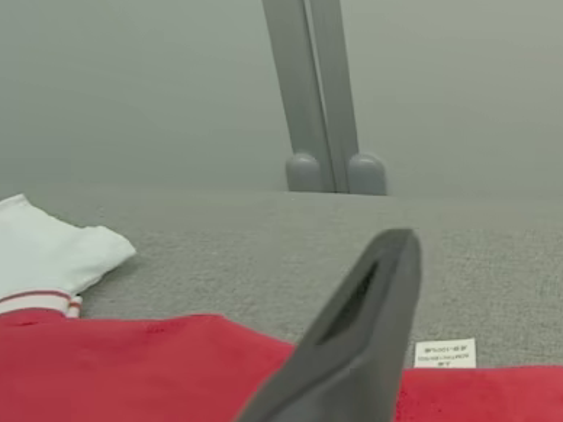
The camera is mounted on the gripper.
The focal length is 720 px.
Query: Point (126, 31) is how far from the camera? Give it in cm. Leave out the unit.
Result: 81
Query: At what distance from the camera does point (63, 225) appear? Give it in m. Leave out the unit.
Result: 0.47
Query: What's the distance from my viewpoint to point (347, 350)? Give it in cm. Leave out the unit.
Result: 9
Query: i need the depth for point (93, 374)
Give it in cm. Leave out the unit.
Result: 32
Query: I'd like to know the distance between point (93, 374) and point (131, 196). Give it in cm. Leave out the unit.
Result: 20
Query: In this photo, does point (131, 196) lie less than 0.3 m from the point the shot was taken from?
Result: Nope
